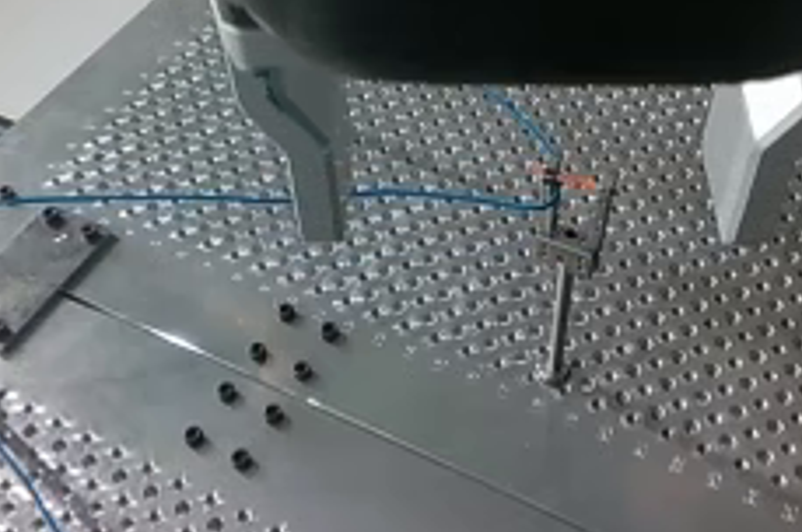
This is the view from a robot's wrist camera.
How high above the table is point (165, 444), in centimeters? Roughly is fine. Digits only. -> 0
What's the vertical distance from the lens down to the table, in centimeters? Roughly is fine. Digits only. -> 52
